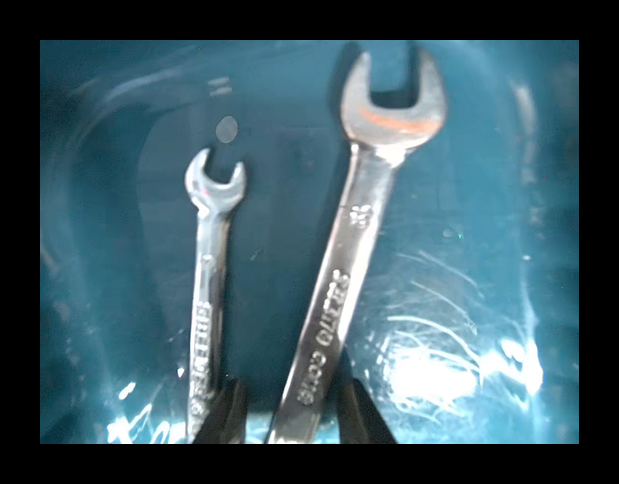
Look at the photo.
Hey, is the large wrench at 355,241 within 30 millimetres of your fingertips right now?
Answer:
no
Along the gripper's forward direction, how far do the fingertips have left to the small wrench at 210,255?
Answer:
14 millimetres
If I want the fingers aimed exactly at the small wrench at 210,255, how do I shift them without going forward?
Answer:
left by 25 millimetres / up by 37 millimetres
